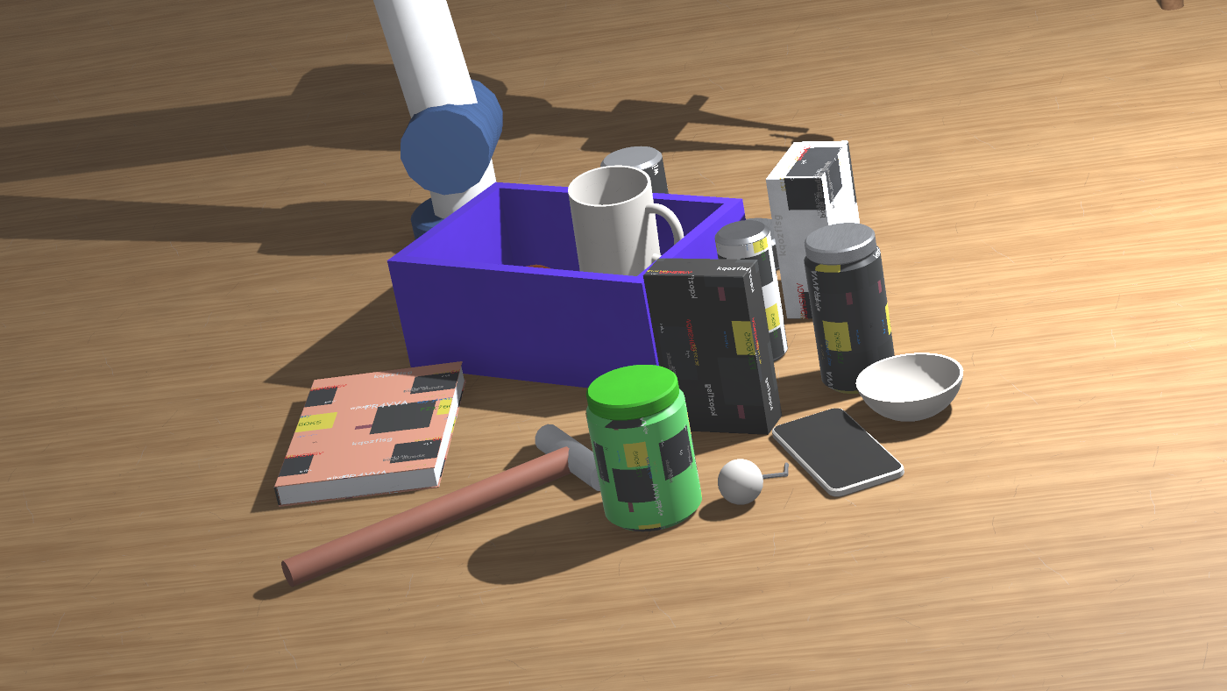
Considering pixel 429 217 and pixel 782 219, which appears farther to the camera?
pixel 429 217

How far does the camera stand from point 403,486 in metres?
2.434

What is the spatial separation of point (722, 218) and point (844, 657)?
65.7 centimetres

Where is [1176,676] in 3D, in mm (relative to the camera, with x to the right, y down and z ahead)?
(418, 246, 1953)

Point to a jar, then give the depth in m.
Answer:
[847,302], 2.414 m

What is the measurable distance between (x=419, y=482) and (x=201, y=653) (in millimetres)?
298

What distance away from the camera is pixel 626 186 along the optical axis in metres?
2.632

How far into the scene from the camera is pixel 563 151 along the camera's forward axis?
125.03 inches

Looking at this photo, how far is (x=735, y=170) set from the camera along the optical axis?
3024mm

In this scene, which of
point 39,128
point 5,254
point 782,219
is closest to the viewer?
point 782,219

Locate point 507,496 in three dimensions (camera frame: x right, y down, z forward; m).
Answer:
(-0.096, 0.136, 2.374)

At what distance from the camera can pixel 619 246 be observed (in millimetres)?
2581

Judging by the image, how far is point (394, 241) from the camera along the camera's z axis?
3003 millimetres

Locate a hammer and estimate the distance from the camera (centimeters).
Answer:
[450,506], 234.9 centimeters

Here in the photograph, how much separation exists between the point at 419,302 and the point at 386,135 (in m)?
0.741

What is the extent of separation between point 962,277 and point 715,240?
29.3 centimetres

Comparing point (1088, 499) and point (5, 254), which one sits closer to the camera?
point (1088, 499)

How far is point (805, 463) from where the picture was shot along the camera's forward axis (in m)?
2.335

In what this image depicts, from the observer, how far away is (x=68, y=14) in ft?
13.433
